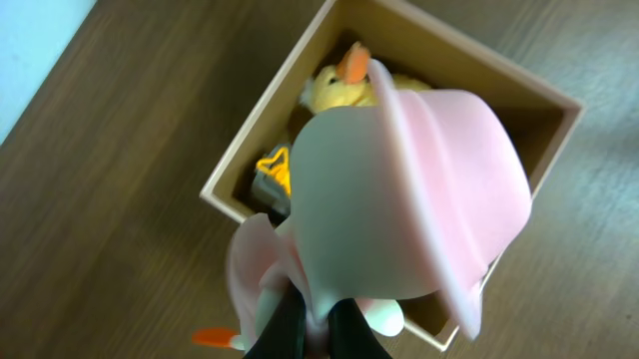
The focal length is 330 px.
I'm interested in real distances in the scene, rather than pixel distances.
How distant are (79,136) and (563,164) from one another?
1.580 ft

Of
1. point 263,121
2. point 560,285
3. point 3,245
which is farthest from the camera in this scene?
point 3,245

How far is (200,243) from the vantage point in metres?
0.31

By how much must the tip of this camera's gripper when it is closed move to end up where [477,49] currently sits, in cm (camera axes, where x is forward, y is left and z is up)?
(12.3, -10.7, 12.3)

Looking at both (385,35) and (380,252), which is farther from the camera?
(385,35)

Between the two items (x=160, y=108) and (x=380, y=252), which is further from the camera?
(x=160, y=108)

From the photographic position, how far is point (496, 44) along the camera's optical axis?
0.32m

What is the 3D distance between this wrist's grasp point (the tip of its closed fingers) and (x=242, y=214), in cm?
13.4

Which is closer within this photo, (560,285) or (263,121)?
(263,121)

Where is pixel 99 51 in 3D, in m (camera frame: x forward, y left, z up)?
(0.335, 0.232, 0.135)

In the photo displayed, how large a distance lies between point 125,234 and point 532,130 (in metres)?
0.38

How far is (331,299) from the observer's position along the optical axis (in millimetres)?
77

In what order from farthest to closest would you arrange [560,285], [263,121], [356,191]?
[560,285]
[263,121]
[356,191]

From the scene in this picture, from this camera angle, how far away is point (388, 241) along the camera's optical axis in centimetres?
7.8

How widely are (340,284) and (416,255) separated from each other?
2.0 cm

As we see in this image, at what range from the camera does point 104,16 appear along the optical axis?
338mm

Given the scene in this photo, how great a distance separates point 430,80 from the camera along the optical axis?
278mm

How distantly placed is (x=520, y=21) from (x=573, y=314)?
28.7cm

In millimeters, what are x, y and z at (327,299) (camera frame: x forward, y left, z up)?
(80, -2, -29)

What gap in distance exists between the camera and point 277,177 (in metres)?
0.23

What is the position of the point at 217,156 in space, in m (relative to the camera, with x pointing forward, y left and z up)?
(0.321, 0.103, 0.024)

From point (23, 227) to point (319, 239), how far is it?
0.39 m

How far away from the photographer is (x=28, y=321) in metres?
0.31

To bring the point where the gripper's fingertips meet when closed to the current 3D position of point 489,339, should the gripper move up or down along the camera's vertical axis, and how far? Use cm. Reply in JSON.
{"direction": "down", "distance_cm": 11.4}

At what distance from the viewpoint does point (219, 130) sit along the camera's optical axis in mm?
323

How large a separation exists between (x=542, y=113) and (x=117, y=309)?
1.341 ft

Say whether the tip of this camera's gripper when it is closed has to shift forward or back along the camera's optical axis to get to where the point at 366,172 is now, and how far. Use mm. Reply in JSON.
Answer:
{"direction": "back", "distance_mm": 18}
